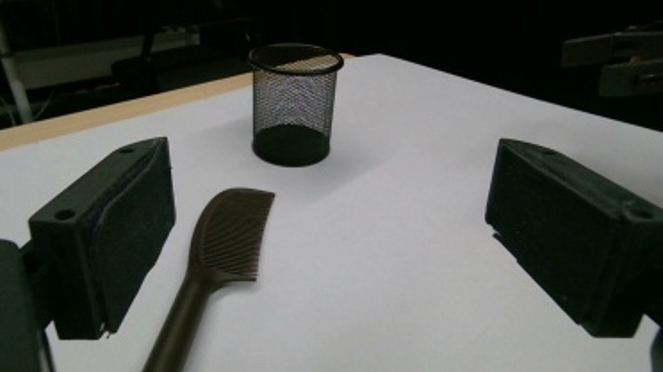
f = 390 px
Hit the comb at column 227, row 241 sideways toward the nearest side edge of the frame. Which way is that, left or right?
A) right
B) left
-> B) left
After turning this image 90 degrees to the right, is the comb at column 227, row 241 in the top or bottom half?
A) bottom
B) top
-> B) top
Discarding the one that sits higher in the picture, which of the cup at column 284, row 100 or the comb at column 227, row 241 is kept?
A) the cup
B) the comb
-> B) the comb
